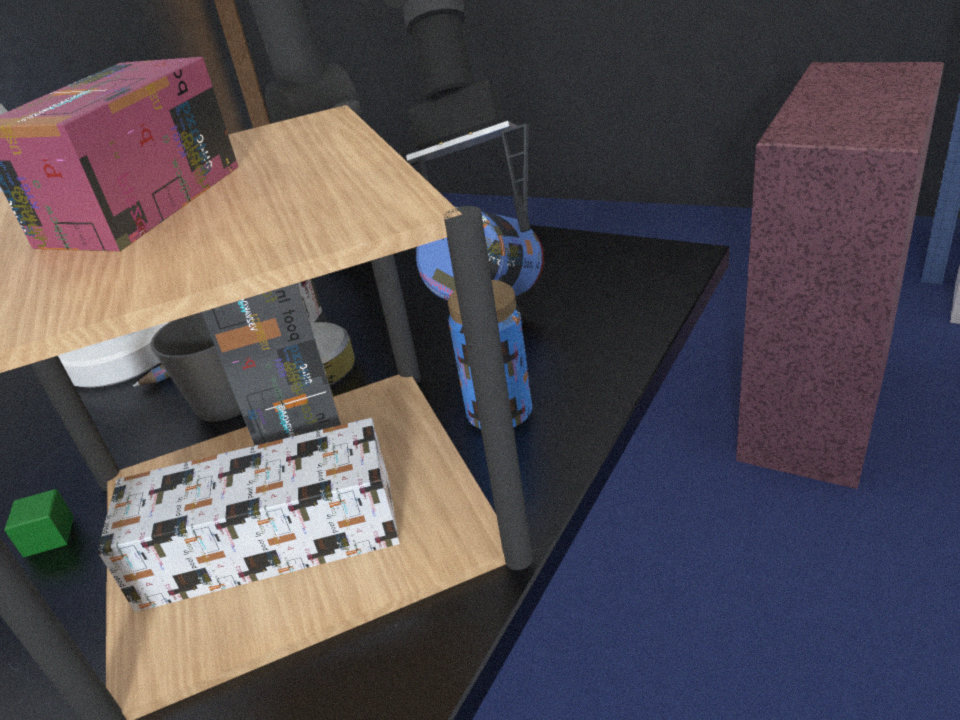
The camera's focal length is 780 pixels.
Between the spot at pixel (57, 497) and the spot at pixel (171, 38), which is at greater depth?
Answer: The spot at pixel (171, 38) is further.
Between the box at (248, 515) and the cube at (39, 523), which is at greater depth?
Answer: The cube is further.
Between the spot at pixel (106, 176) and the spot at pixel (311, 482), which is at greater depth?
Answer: The spot at pixel (311, 482) is further.
